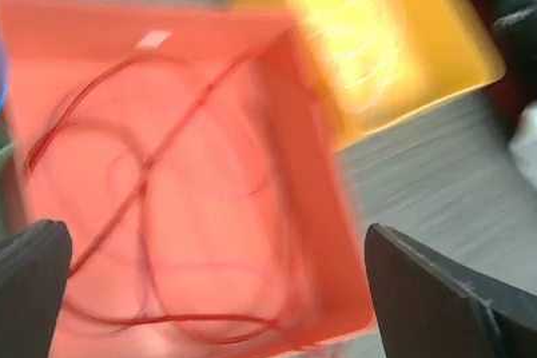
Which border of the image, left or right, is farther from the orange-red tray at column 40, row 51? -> right
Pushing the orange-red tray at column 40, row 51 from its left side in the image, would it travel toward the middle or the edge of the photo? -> the middle
